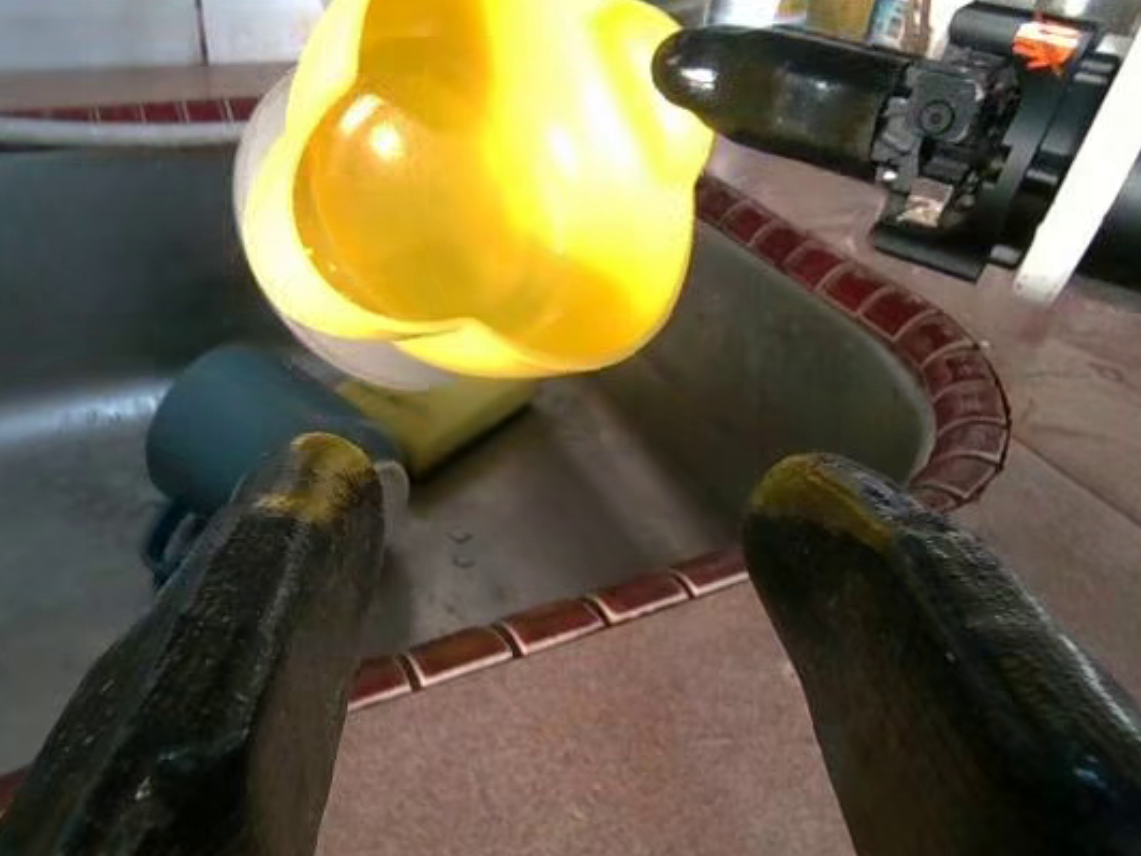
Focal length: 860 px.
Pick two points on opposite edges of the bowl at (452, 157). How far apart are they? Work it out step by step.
Real size ~ 11.3 cm
Endpoints: (300, 55), (672, 305)
Size in pixels = sqrt((672 - 300)**2 + (305 - 55)**2) = 448 px
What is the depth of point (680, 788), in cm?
14.1
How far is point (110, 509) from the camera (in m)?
0.395
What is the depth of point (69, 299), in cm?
40.3
